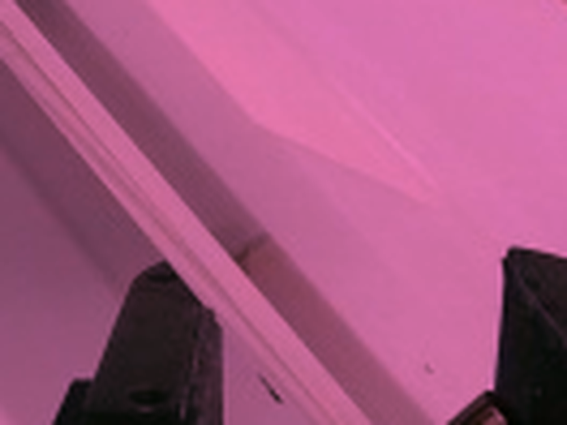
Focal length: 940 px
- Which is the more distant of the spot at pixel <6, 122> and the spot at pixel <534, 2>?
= spot at pixel <534, 2>
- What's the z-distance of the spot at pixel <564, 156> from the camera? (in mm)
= 381
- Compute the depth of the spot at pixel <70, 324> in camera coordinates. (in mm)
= 222
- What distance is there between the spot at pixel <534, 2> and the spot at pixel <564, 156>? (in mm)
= 124
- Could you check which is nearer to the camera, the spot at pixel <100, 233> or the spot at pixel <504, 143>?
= spot at pixel <100, 233>
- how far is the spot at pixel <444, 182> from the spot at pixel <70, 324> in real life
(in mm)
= 157
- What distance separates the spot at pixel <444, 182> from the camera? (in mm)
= 330
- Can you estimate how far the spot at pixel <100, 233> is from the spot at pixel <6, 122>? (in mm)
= 44
